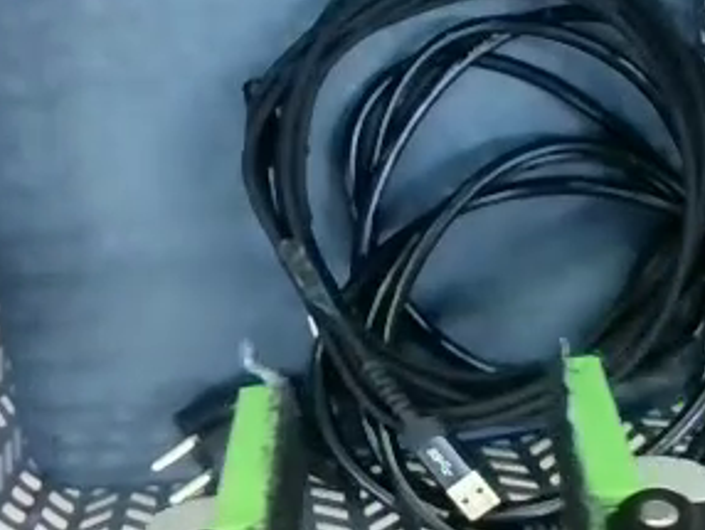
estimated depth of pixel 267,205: 32.4 cm
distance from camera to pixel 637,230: 34.9 cm
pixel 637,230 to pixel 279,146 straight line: 14.7 cm
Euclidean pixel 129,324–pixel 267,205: 7.1 cm
